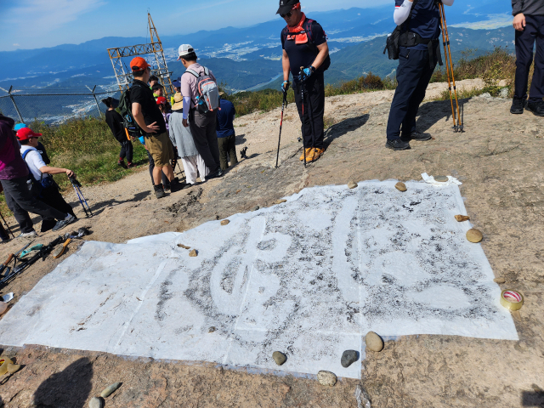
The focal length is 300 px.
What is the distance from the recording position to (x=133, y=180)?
27.1ft

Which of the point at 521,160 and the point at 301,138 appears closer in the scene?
the point at 521,160

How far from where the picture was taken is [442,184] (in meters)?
3.48

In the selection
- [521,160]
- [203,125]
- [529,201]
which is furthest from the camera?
[203,125]

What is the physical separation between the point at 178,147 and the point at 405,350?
4947 millimetres

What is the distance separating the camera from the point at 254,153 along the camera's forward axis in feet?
29.6

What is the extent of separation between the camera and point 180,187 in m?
5.89

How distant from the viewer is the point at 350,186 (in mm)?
3822

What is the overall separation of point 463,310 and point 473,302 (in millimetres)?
117

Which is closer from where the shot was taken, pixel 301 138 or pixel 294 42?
pixel 294 42

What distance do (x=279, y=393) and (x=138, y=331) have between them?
135 cm

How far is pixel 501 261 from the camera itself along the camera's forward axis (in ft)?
8.16

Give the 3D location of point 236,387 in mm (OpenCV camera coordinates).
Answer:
(-246, 1277, 2109)

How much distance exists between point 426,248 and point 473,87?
26.9 ft

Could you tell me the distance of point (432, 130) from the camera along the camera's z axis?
4879mm

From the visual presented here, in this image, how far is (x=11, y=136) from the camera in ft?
14.1

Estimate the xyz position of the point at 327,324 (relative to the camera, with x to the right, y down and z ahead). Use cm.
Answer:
(44, 94, 237)

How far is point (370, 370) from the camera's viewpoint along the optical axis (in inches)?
79.1

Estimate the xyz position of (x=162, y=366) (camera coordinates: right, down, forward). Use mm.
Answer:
(-839, 1250, 2324)

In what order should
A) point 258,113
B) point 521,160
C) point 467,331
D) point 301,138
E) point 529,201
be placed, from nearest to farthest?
point 467,331 → point 529,201 → point 521,160 → point 301,138 → point 258,113

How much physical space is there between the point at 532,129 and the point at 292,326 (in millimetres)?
4239

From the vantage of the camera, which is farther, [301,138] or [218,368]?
[301,138]

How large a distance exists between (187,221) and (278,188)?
1400mm
